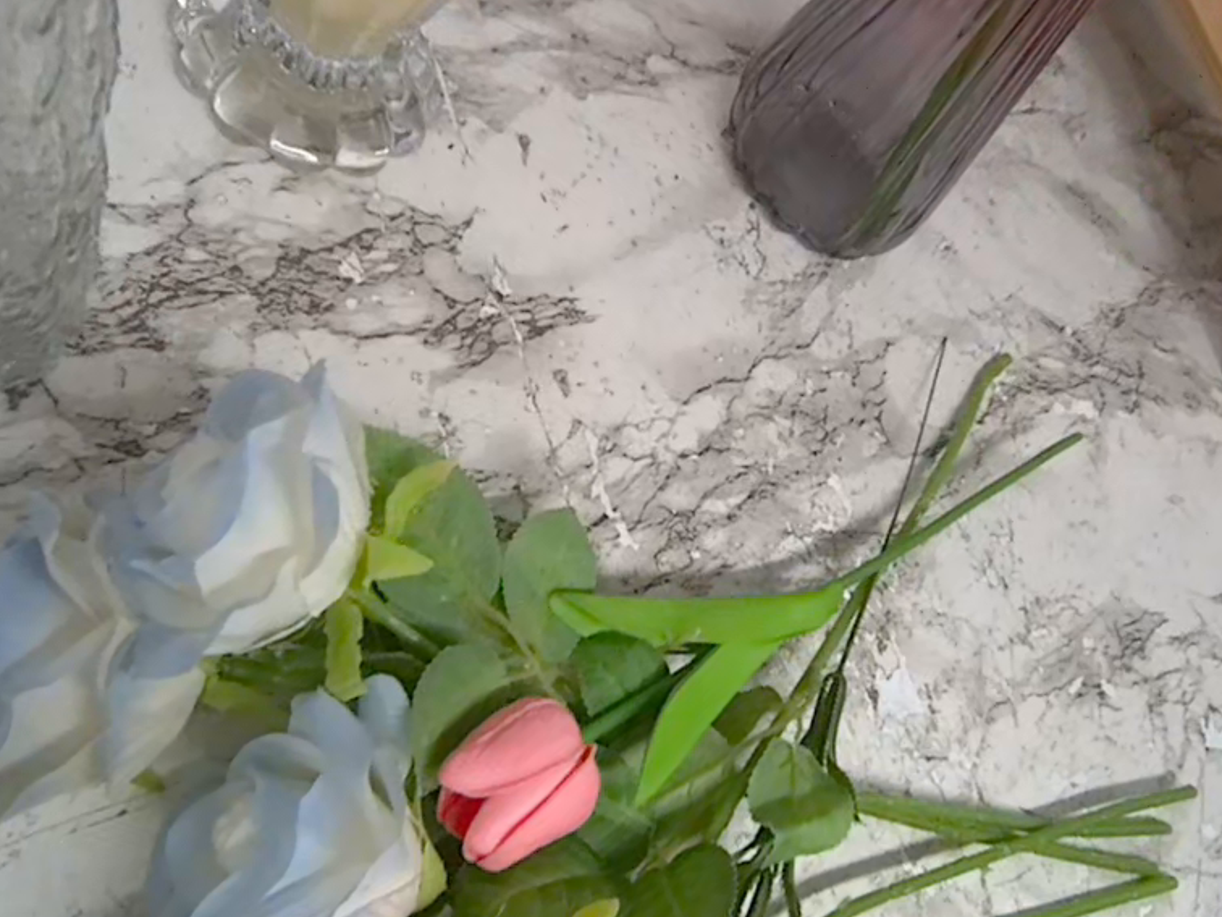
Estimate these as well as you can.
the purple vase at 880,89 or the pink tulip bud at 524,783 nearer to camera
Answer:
The pink tulip bud.
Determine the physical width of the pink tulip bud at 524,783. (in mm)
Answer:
Roughly 39 millimeters.
